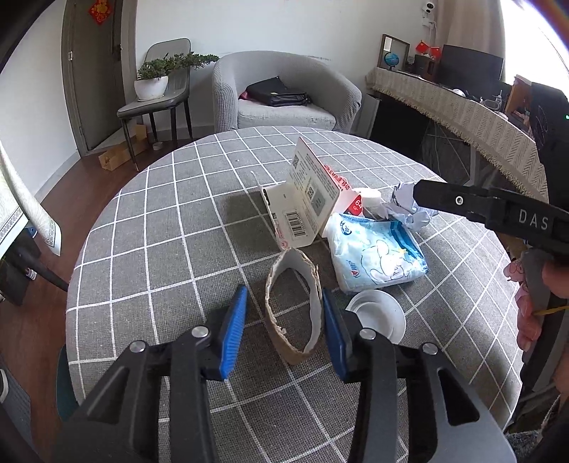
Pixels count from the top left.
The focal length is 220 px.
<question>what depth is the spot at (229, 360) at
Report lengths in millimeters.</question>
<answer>~73 millimeters</answer>
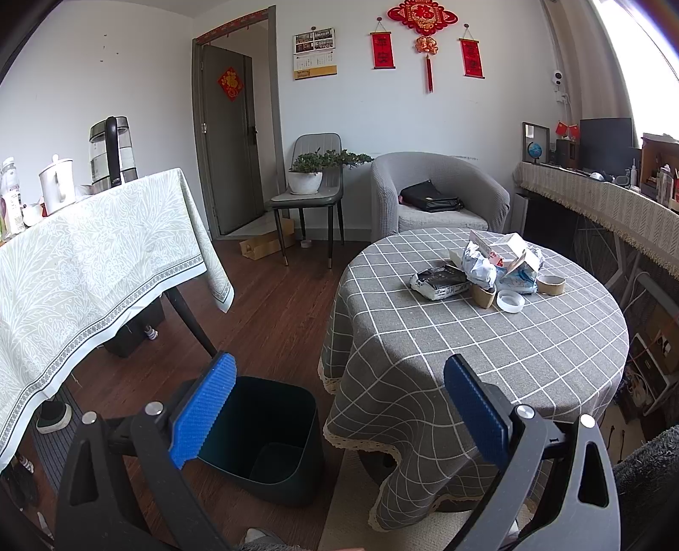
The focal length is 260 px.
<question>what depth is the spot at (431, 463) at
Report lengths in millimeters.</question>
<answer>~209 millimeters</answer>
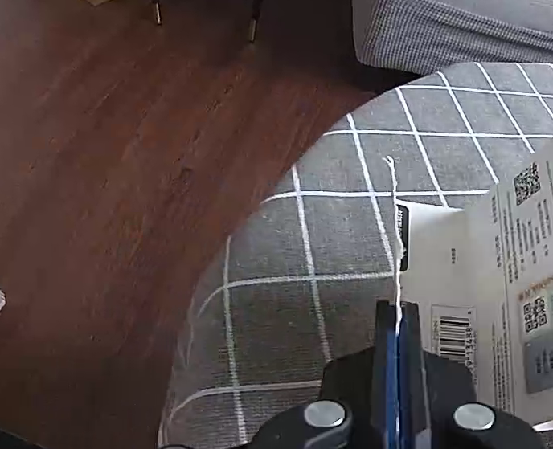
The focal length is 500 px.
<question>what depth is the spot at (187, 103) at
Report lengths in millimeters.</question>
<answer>~1079 millimeters</answer>
